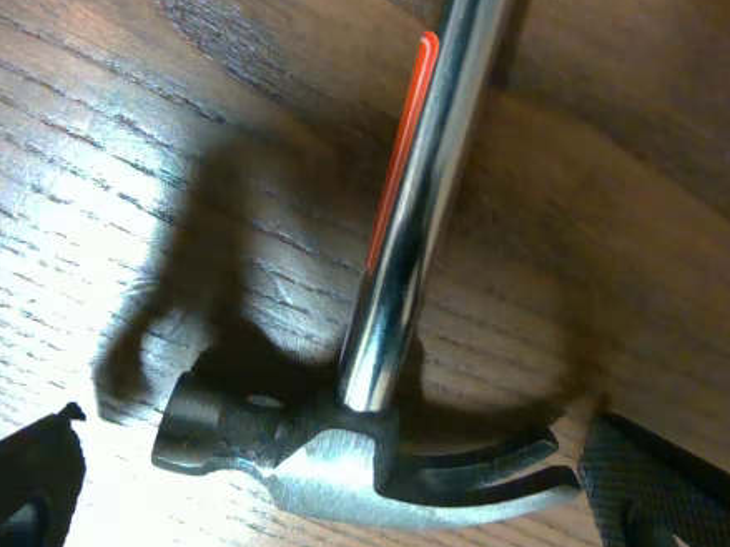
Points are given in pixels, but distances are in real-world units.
* **Euclidean pixel (607, 162)–pixel (670, 173):** 0.01 m
* **pixel (217, 228) z-depth:** 0.09 m
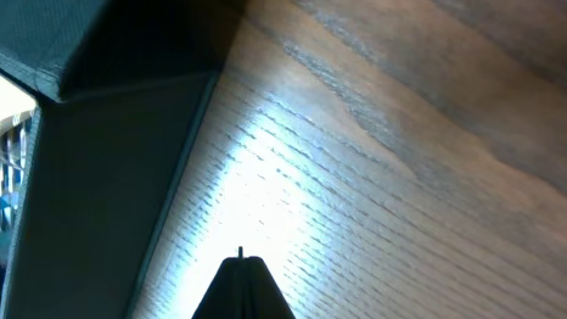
* **Euclidean pixel (263, 304)–pixel (123, 234):** 0.10 m
* **pixel (123, 234) z-depth:** 0.15 m
